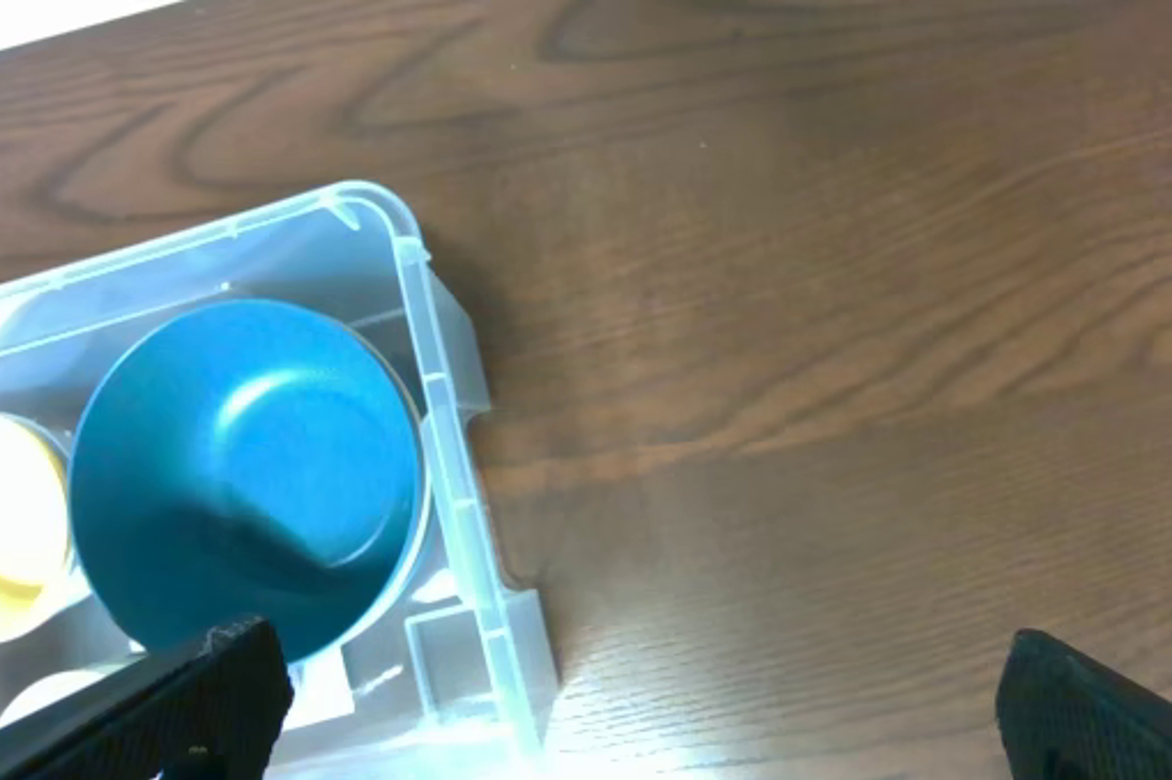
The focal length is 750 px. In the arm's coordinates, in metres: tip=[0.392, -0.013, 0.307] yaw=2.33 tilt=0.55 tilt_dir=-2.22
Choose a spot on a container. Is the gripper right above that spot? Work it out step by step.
Container: at (420, 712)
Spot straight below the gripper: (689, 540)
Offset right in the picture ≈ -0.150 m
Offset up in the picture ≈ -0.097 m
Picture right, in the arm's axes = (cos(yaw), sin(yaw)) = (cos(2.33), sin(2.33)) = (-0.688, 0.725)
Picture up, in the arm's axes = (-sin(yaw), cos(yaw)) = (-0.725, -0.688)
Move = offset right × picture right + offset up × picture up = -0.150 × (-0.688, 0.725) + (-0.097) × (-0.725, -0.688) = (0.174, -0.042) m
Target = tip + move = (0.392, -0.013) + (0.174, -0.042) = (0.566, -0.055) m
Length of the move = √(0.174² + (-0.042)²) = 0.179 m
Lined up (within 0.02 m)? 0.179 ≥ 0.02, so no
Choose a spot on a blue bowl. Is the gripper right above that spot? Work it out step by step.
Blue bowl: at (247, 463)
Spot straight below the gripper: (689, 540)
Offset right in the picture ≈ -0.233 m
Offset up in the picture ≈ 0.039 m
Picture right, in the arm's axes = (cos(yaw), sin(yaw)) = (cos(2.33), sin(2.33)) = (-0.688, 0.725)
Picture up, in the arm's axes = (-sin(yaw), cos(yaw)) = (-0.725, -0.688)
Move = offset right × picture right + offset up × picture up = -0.233 × (-0.688, 0.725) + 0.039 × (-0.725, -0.688) = (0.132, -0.196) m
Target = tip + move = (0.392, -0.013) + (0.132, -0.196) = (0.524, -0.209) m
Length of the move = √(0.132² + (-0.196)²) = 0.236 m
Lined up (within 0.02 m)? 0.236 ≥ 0.02, so no
